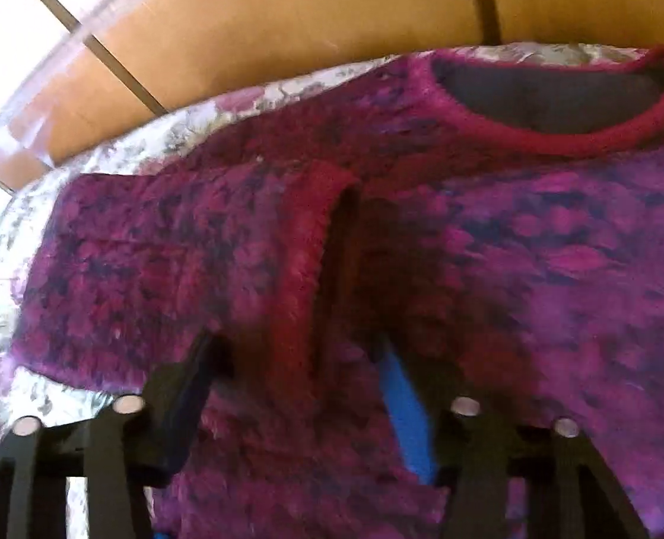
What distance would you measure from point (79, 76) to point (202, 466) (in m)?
0.450

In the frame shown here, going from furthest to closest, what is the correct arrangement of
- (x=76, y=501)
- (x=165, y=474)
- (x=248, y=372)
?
1. (x=76, y=501)
2. (x=248, y=372)
3. (x=165, y=474)

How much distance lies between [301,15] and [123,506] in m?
0.315

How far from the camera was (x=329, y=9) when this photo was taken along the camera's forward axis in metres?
0.234

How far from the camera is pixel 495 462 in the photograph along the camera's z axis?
2.34 inches

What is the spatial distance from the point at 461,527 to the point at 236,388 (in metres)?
0.088

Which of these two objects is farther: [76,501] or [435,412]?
[76,501]

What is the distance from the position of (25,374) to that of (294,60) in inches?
17.04

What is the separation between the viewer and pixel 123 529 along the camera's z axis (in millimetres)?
40

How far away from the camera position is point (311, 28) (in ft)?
0.830

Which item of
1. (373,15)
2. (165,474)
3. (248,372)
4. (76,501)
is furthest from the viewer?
(373,15)

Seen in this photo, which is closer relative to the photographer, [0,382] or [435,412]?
[435,412]

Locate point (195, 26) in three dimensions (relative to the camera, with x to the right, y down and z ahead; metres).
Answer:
(-0.119, -0.219, 0.259)

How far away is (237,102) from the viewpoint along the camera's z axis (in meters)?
0.295

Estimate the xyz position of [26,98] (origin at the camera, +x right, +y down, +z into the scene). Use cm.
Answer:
(-44.8, -24.9, 35.1)

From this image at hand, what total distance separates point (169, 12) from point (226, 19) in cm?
5.8

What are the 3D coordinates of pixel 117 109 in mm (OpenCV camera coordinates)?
(-272, -203, 375)

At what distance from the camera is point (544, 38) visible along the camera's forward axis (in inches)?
8.15

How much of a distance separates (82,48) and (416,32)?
1.159 feet

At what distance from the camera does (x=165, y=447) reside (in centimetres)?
6.6

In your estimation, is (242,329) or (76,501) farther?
(76,501)

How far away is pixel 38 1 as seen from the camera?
0.206 metres

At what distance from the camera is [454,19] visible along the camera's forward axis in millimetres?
219
